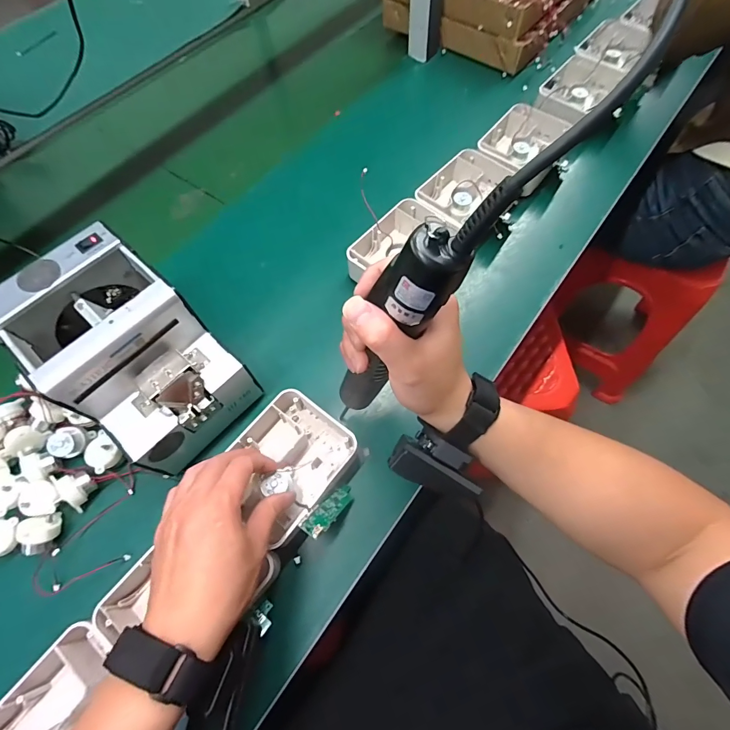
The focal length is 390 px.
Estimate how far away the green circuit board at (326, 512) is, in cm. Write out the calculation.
Opposite edges: (350, 488), (307, 534)
Actual size across the line of sight ≈ 6.0 cm
Size in pixels = √((350 − 307)² + (534 − 488)²) = 63 px
Distance = focal length × actual size ÷ size in pixels = 390 × 6.0 ÷ 63 = 37.1 cm
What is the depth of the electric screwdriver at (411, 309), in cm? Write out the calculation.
Opposite edges: (456, 235), (340, 394)
Actual size across the line of sight ≈ 14.3 cm
Size in pixels = √((456 − 340)² + (394 − 235)²) = 197 px
Distance = focal length × actual size ÷ size in pixels = 390 × 14.3 ÷ 197 = 28.3 cm
